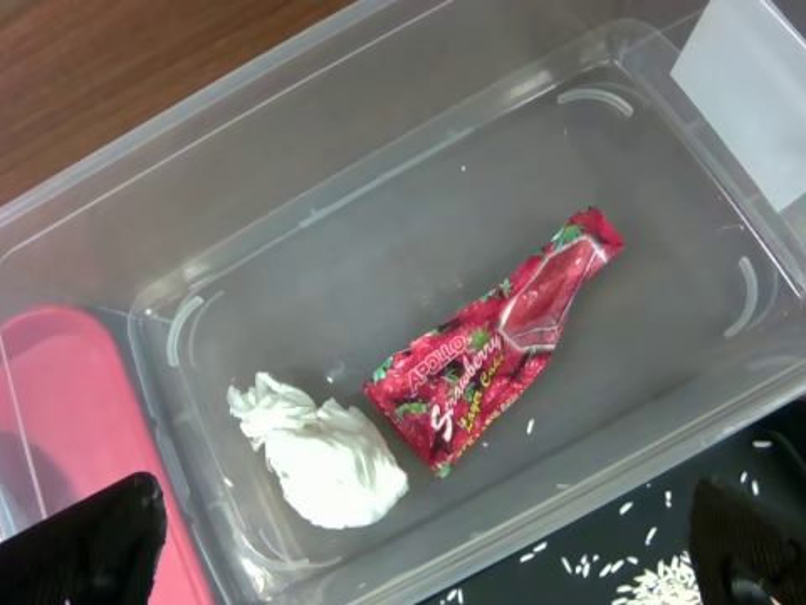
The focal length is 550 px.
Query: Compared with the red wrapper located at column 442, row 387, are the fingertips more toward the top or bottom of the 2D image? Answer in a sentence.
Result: The fingertips are closer to the bottom edge than the red wrapper located at column 442, row 387.
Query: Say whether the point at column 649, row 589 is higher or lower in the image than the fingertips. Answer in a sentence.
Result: In the image, the point at column 649, row 589 appears lower than the fingertips.
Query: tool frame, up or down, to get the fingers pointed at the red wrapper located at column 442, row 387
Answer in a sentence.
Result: In the gripper frame, pointing straight at the red wrapper located at column 442, row 387 requires the gripper to move down.
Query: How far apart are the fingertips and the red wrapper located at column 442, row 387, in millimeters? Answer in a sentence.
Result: Measured from the fingertips, the red wrapper is 153 millimetres away.
